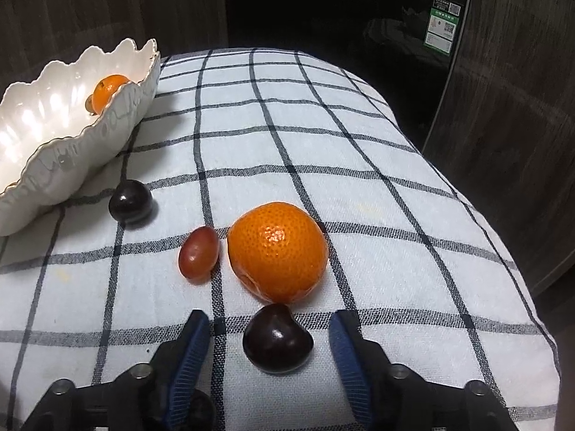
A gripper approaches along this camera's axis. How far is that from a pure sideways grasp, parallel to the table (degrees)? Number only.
49
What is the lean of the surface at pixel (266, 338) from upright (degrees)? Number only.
69
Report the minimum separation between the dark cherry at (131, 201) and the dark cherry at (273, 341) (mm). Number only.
95
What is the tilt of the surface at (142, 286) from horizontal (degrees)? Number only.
0
